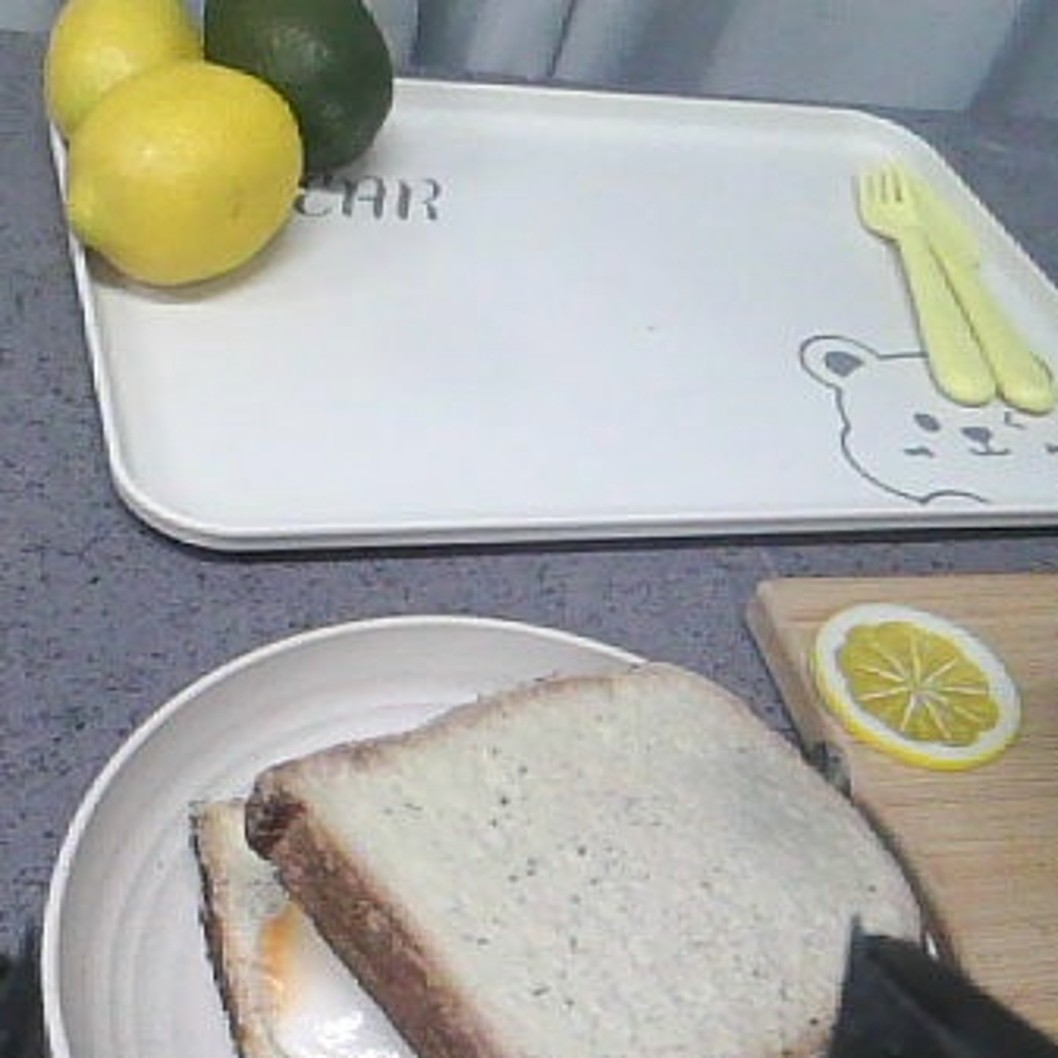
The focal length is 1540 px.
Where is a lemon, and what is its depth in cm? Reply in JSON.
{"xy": [912, 682], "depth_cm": 42.7}
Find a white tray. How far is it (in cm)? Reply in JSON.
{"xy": [569, 315], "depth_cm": 55.2}
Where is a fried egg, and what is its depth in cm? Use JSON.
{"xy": [334, 1034], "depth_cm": 31.0}
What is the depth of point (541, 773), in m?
0.332
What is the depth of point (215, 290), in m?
0.517
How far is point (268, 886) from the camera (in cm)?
34.1
